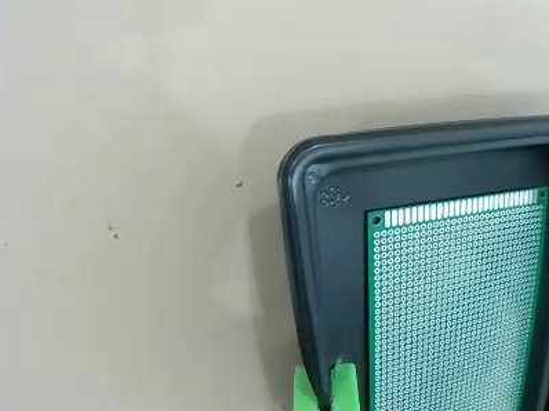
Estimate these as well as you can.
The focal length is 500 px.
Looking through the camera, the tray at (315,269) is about 116 mm away.
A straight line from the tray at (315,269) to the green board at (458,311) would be 73 mm long.
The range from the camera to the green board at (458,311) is 161 mm.
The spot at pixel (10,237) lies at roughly 119 mm from the camera.
